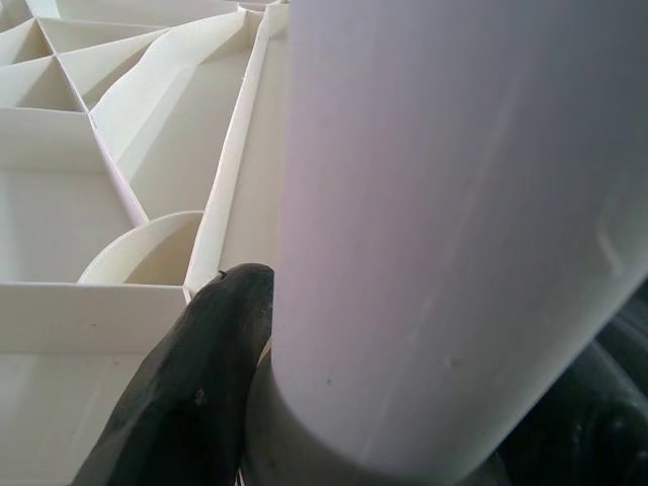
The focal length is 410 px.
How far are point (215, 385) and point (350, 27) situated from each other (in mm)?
48

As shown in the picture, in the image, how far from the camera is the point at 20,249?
0.633 ft

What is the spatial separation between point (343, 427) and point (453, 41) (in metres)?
0.05

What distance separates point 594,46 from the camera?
0.121 feet

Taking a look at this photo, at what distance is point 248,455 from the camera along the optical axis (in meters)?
0.06

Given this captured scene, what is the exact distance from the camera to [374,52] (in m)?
0.04

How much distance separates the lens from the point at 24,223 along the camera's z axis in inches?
8.21

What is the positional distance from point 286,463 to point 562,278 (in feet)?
0.14

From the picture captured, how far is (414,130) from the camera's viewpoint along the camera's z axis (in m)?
0.04

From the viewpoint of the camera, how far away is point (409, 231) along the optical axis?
0.05 meters

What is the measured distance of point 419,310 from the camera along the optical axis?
52 millimetres

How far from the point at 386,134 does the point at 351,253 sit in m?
0.02

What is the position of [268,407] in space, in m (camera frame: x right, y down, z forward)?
(-0.008, 0.025, 0.061)

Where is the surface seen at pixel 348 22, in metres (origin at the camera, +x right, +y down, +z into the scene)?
(0.003, -0.023, 0.044)

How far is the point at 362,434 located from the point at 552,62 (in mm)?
47

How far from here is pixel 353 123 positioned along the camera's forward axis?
0.05 metres

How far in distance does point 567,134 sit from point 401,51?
0.061 feet

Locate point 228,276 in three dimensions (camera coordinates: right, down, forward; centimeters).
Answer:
(-1.8, 0.7, 7.7)
